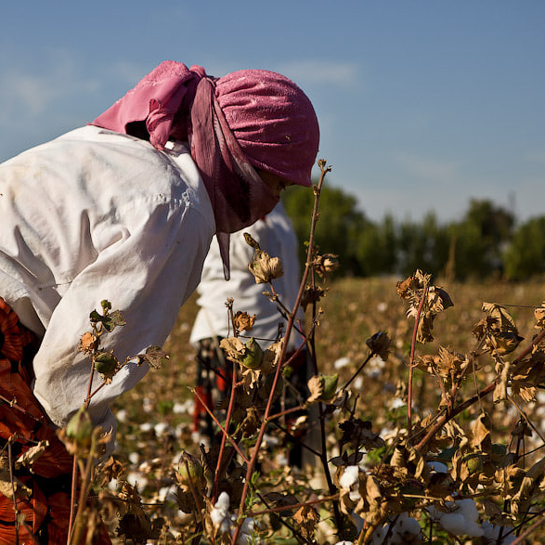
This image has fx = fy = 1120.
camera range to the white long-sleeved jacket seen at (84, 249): 2.14 metres
